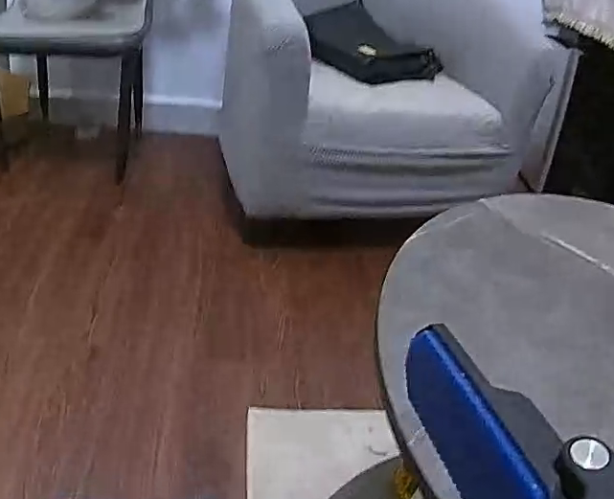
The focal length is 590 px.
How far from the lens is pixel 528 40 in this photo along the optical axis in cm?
121.6

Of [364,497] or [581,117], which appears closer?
[364,497]

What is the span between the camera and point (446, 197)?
1.340 metres

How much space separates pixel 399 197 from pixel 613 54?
892mm

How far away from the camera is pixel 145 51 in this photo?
1679 millimetres

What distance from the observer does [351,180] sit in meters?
1.242

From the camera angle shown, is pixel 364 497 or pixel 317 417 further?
pixel 317 417

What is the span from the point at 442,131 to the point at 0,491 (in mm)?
1081

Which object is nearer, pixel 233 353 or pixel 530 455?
pixel 530 455

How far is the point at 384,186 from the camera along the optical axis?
4.174 ft

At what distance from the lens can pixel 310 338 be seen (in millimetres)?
1136

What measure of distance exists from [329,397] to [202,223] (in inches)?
23.44

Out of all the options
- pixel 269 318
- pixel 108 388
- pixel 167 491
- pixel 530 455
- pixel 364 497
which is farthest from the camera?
pixel 269 318

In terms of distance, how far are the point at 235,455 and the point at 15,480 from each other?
33.5cm

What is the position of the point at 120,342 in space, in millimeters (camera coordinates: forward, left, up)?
(1038, 336, -177)

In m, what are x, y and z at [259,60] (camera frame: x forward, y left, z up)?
(1.067, 0.084, 0.354)

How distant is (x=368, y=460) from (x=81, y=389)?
48.8 cm

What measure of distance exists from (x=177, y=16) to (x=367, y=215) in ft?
2.837

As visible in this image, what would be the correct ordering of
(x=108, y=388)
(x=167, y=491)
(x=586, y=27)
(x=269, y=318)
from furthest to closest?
(x=586, y=27) > (x=269, y=318) > (x=108, y=388) > (x=167, y=491)

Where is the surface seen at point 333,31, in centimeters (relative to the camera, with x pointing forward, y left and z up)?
(142.5, -8.2, 54.6)

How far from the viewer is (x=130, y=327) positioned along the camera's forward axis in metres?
1.073

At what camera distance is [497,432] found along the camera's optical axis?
91 mm

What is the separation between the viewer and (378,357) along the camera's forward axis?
0.361 meters
